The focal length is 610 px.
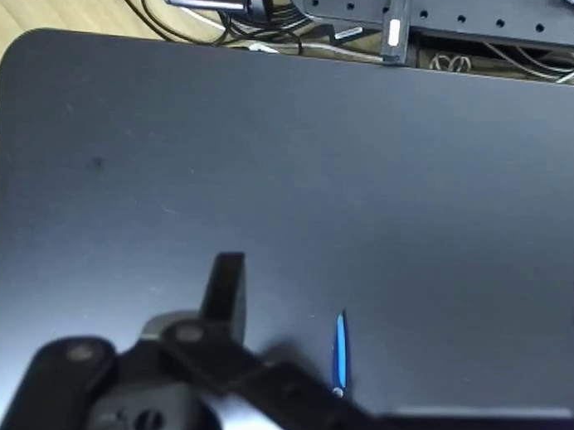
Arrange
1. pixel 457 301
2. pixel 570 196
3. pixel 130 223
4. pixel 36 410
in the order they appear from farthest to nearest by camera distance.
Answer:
1. pixel 130 223
2. pixel 457 301
3. pixel 570 196
4. pixel 36 410

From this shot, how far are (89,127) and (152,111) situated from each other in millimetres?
66

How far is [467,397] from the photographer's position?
0.538 m

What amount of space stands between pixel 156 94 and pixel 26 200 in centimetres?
17.6

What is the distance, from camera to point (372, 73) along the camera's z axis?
0.513 m

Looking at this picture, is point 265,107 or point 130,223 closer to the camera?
point 265,107

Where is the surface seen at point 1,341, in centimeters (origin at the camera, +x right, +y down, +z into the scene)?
(-30.0, 13.4, 64.7)

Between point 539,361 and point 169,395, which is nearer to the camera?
point 169,395

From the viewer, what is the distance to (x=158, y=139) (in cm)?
56.9

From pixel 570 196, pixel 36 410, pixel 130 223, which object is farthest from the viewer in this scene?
pixel 130 223

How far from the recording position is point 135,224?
0.589 metres

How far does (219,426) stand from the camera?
0.334 ft

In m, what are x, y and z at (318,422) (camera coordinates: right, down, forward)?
(0.004, 0.029, 0.085)

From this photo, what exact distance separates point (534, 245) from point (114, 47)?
0.412 meters

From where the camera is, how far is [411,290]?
53.5 centimetres

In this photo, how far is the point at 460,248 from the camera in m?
0.519

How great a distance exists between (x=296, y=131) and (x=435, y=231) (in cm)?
14.9

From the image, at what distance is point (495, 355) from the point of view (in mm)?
527

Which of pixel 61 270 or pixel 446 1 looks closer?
pixel 446 1

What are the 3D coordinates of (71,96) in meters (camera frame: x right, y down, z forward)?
(-0.205, -0.113, 0.582)

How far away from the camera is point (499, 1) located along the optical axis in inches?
20.01

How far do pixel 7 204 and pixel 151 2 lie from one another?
3.202ft

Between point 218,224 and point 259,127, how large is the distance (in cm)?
9.9
